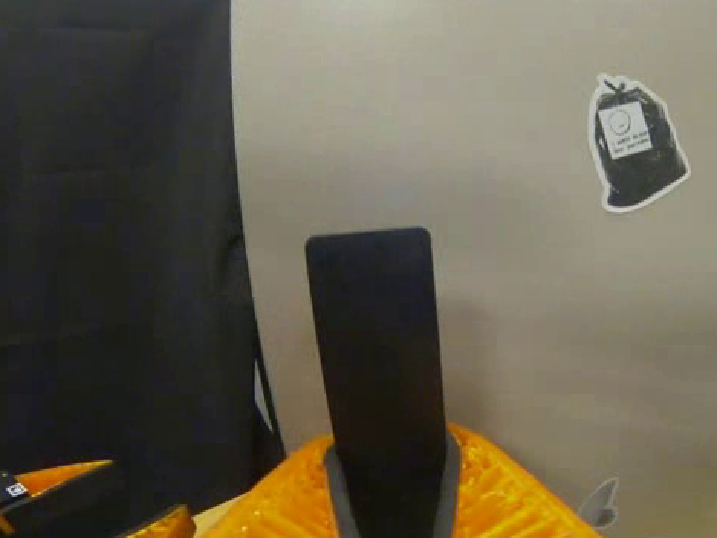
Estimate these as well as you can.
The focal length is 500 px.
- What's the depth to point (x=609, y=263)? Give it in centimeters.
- About 15.5 centimeters.
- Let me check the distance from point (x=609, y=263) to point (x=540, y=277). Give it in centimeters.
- About 2.6 centimeters.
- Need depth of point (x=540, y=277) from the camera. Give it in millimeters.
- About 166 millimeters.
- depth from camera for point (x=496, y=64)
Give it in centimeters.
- About 15.5 centimeters.
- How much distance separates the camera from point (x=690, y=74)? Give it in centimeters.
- About 13.3 centimeters.
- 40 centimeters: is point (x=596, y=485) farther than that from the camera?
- Nope.
